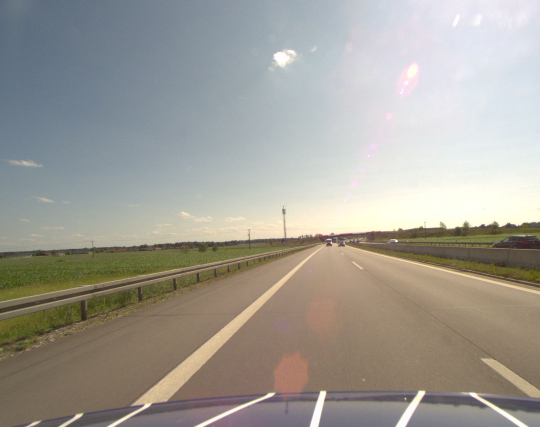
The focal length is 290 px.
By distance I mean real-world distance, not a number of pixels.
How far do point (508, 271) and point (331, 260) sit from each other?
14.8 m

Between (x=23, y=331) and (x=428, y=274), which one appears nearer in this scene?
(x=428, y=274)

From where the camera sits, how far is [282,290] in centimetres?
1007

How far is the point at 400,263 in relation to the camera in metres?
18.3

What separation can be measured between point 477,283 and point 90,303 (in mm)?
11245

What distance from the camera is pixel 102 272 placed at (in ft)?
177

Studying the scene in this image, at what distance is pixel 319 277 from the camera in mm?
12954

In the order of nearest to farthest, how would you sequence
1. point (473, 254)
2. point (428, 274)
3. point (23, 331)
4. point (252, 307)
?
point (252, 307)
point (428, 274)
point (473, 254)
point (23, 331)

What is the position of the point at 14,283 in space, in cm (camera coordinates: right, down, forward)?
(-3162, 921, 4301)

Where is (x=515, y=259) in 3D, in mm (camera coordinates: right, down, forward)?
(10203, 1836, 10378)

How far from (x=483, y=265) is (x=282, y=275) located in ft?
32.4

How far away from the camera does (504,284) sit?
8799 millimetres

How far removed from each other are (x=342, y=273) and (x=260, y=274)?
438cm

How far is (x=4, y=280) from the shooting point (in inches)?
1869

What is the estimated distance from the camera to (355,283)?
1061cm

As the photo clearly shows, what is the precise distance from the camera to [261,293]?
9868 mm

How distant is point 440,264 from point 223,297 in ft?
41.7

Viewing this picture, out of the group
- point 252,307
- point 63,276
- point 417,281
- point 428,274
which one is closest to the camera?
point 252,307

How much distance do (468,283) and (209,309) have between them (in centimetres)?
872

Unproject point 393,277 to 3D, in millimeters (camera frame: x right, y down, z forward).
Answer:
(5404, 2733, 11762)

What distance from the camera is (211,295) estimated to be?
32.1 feet

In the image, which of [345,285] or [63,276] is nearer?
[345,285]

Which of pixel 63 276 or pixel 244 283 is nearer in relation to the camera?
pixel 244 283
